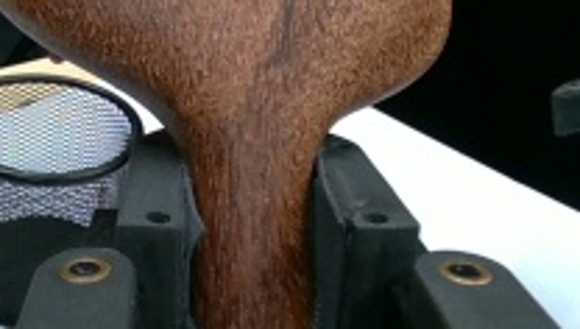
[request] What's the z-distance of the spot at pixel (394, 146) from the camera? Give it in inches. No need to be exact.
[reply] roughly 21in
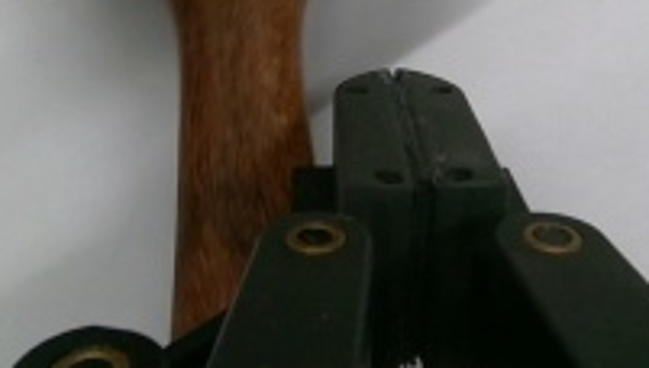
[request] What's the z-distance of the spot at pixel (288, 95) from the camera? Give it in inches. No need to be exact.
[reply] roughly 4in
